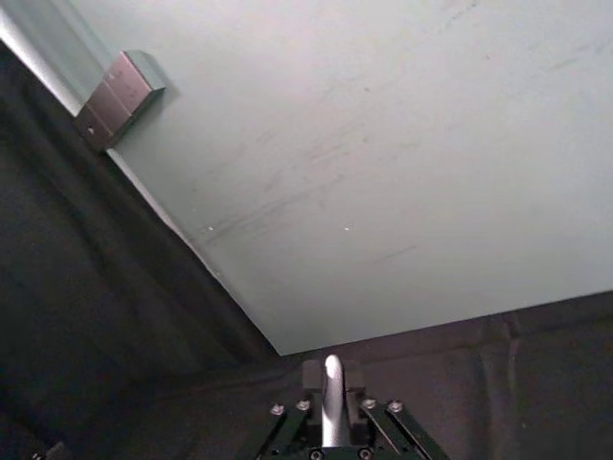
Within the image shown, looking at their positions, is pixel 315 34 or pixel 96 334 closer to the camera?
pixel 315 34

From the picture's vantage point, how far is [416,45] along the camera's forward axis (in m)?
0.568

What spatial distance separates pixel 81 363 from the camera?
0.854m

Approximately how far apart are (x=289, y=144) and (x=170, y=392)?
522 mm

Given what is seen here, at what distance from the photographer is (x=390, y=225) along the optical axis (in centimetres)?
74.2

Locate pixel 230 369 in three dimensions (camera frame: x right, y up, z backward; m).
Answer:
(-0.127, -0.234, -0.632)

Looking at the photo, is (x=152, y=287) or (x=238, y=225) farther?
(x=152, y=287)

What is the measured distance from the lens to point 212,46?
0.688 meters

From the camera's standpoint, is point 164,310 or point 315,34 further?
point 164,310

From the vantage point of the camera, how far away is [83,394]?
0.846m

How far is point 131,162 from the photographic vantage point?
3.025 feet

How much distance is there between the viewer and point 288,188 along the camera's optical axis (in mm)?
787

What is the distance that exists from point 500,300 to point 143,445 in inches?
27.27

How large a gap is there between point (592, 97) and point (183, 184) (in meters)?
0.789

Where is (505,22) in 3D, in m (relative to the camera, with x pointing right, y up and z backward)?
(0.274, 0.286, -0.514)

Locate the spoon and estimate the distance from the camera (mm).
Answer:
[332, 388], 147 mm

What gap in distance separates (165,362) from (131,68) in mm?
693

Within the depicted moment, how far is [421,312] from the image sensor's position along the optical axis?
824 millimetres
